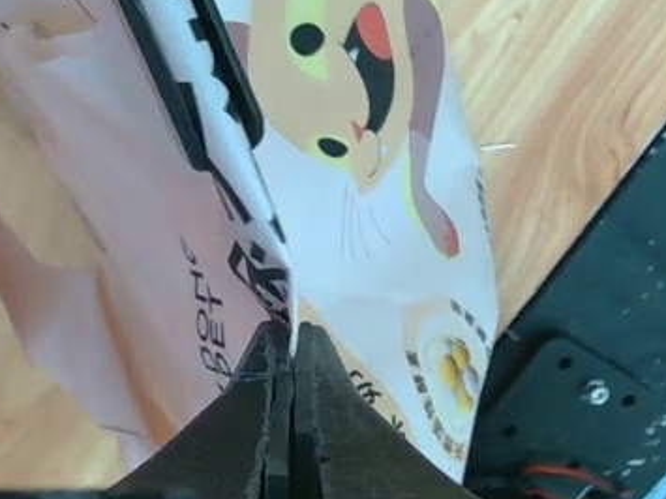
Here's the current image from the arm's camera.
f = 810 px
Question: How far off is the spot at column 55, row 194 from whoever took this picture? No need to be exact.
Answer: Roughly 30cm.

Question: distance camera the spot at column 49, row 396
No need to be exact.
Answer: Roughly 34cm.

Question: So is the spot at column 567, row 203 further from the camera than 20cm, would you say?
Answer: Yes.

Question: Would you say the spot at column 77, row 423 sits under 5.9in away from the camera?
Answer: No.

